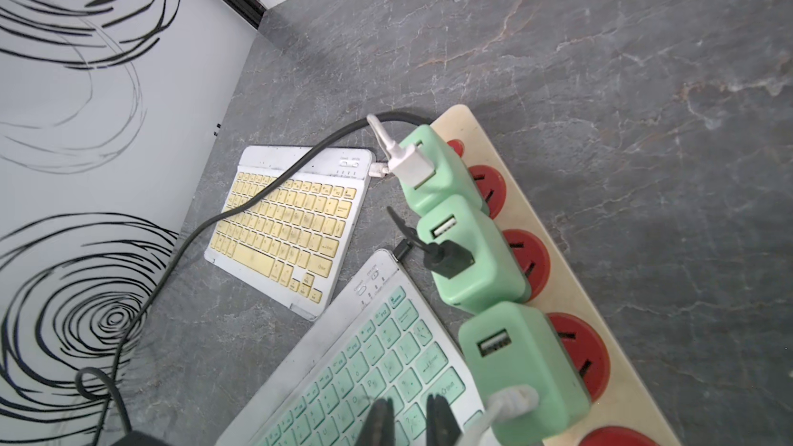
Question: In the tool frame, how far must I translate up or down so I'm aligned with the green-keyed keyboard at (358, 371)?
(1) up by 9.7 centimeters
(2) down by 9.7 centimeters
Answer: 2

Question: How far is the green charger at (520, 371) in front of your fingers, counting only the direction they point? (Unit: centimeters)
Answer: 1.0 centimeters

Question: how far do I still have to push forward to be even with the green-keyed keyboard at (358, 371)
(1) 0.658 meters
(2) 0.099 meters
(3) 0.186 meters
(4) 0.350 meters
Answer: 2

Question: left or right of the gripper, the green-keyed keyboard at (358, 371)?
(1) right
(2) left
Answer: 2

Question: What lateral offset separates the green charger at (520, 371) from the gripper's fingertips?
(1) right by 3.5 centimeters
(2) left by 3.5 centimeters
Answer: 1

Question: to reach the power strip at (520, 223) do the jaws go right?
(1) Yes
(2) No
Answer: 1

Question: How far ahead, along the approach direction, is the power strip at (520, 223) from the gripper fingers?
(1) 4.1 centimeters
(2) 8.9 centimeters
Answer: 2

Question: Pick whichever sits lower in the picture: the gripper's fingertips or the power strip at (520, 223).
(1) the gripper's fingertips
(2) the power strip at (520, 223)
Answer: 1

